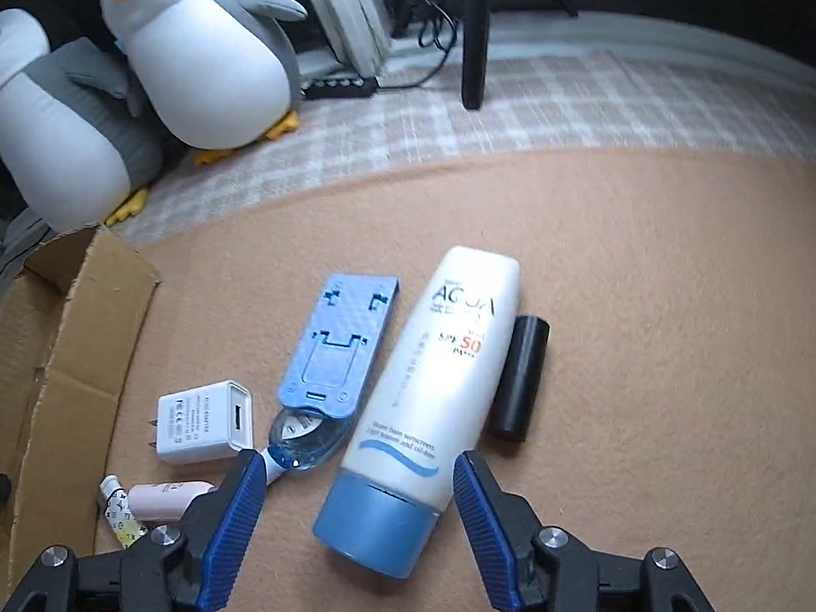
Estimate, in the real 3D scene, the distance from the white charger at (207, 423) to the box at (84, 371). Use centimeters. approx 9.9 centimeters
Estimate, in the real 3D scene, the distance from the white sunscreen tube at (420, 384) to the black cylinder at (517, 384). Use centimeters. approx 4.0 centimeters
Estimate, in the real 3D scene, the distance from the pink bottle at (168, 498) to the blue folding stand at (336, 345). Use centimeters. approx 11.4 centimeters
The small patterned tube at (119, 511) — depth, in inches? Roughly 7.5 inches from the viewpoint.
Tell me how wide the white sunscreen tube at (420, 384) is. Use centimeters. About 4.5 centimeters.
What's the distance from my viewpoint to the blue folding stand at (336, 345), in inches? The depth is 7.2 inches.
